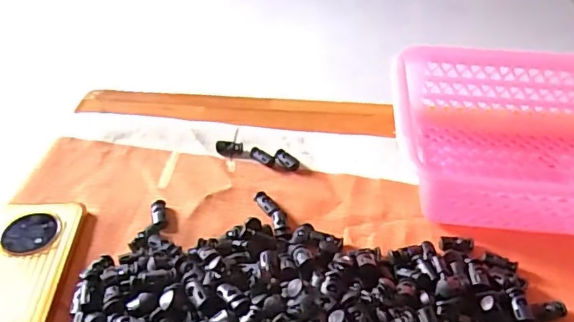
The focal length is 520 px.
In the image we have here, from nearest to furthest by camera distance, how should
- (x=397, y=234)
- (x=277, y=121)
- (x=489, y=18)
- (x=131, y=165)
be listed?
(x=397, y=234) < (x=131, y=165) < (x=277, y=121) < (x=489, y=18)

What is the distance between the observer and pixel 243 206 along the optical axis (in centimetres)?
46.9

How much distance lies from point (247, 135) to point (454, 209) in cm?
22.2

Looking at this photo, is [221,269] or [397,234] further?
[397,234]

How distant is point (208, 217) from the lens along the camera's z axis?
0.46 m

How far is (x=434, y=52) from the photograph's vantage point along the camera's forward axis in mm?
543

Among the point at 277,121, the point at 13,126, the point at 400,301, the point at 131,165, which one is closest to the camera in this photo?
the point at 400,301

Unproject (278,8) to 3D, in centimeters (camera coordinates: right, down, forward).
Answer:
(-3.7, -68.2, 233.0)

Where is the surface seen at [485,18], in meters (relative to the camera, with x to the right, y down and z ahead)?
(0.750, -0.539, 1.977)

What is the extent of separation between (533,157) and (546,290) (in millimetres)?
166

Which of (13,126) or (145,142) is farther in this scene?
(13,126)

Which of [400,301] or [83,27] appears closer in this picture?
[400,301]

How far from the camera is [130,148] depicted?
0.53 m

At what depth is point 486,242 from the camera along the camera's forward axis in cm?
43.6

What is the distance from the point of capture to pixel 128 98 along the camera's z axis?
2.028 feet

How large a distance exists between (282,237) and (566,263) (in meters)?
0.23

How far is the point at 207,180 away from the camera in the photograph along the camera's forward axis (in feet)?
1.63

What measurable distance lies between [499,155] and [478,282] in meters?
0.19

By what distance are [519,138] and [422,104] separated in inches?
4.15

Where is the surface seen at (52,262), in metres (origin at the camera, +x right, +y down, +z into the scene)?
(-0.184, 0.080, 0.411)

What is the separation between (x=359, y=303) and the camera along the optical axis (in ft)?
1.11

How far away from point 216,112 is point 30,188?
20.9 centimetres

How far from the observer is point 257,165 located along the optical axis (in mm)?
514
